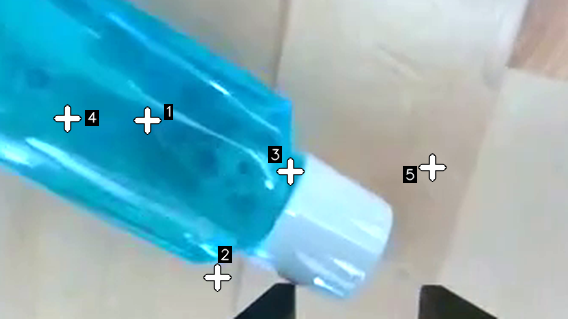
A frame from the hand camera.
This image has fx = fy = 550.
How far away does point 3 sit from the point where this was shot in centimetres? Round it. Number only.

10

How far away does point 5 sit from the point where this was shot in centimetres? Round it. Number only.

11

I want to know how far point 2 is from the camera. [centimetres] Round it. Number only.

12

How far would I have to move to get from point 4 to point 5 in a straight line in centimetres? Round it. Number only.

7

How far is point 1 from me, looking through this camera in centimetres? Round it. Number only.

9

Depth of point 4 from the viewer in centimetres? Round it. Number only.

9

